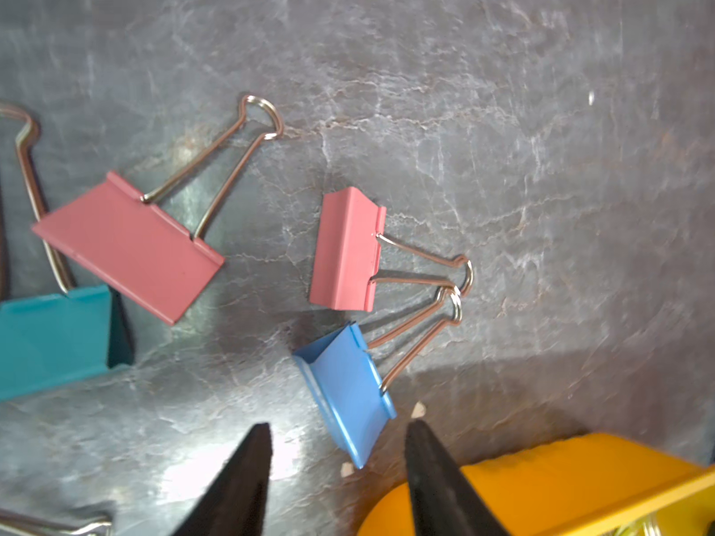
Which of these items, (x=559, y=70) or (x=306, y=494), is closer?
(x=306, y=494)

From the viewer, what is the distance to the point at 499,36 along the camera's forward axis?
0.194m

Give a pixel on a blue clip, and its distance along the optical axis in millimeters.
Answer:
(346,390), 133 millimeters

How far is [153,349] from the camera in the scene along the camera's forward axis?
12.1 centimetres

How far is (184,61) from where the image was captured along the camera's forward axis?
0.124 meters

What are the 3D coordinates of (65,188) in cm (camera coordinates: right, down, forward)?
(-11.3, -2.9, 10.8)

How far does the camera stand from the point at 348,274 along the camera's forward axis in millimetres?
139

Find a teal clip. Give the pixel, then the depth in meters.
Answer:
(11, 348), 0.091 meters

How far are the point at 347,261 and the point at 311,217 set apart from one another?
0.029 meters

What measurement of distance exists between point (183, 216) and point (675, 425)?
40.9 cm

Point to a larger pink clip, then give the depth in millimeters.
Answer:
[127,246], 102 millimeters

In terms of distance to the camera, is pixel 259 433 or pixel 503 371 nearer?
pixel 259 433

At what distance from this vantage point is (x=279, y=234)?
0.141 meters

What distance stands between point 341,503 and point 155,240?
14.8 centimetres

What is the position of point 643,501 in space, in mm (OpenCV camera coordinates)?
(132, 101, 148)

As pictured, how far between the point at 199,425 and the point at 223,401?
1.3cm

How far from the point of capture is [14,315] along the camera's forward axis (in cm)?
9.6

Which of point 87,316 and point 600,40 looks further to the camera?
point 600,40

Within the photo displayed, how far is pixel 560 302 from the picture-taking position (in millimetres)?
219

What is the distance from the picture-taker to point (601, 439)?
0.709 ft
